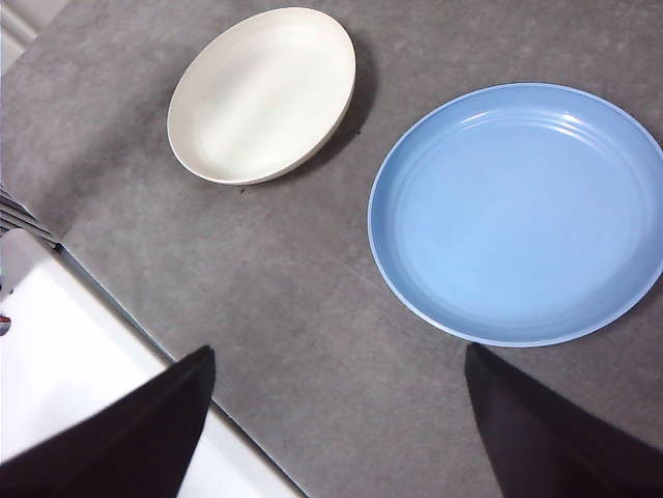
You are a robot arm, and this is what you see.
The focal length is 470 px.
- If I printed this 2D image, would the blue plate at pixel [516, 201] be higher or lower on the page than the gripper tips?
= higher
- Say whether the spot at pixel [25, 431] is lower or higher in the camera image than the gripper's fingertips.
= lower
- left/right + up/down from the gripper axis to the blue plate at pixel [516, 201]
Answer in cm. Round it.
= 13 right and 2 down
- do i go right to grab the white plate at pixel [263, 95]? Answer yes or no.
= no
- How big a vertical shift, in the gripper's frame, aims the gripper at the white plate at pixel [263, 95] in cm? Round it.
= 4 up
